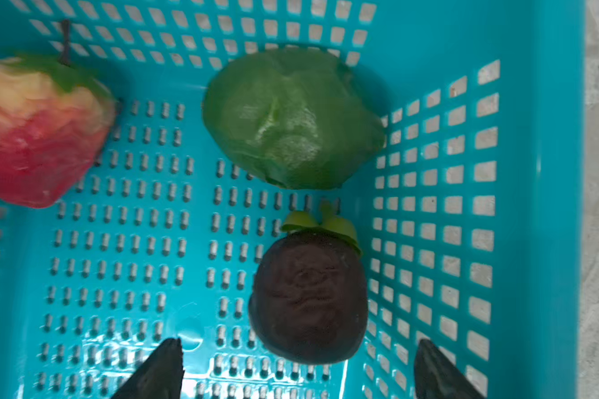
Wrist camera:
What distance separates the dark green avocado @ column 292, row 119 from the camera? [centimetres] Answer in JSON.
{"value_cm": 12.6}
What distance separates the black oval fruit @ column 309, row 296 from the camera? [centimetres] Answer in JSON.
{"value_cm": 12.9}
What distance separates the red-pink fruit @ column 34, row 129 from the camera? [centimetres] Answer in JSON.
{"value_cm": 13.4}
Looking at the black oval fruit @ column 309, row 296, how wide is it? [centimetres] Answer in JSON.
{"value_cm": 5.0}
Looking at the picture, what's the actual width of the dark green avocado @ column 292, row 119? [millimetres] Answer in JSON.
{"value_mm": 67}
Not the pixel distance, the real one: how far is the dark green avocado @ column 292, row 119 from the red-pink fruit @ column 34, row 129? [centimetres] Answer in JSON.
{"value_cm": 11.5}
